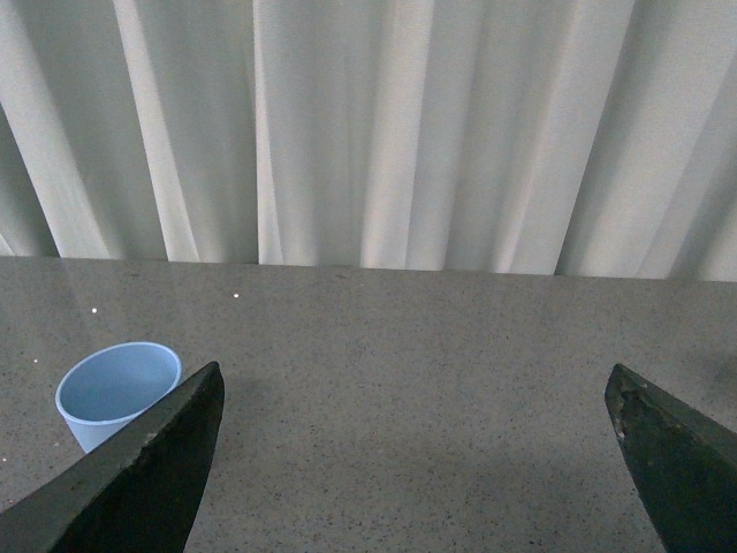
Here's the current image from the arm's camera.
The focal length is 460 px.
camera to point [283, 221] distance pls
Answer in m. 0.636 meters
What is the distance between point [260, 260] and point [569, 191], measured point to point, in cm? 44.2 centimeters
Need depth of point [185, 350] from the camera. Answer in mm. 511 millimeters
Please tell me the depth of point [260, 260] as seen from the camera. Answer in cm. 68.7 centimeters
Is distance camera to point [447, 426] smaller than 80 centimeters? yes
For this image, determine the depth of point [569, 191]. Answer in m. 0.602 meters
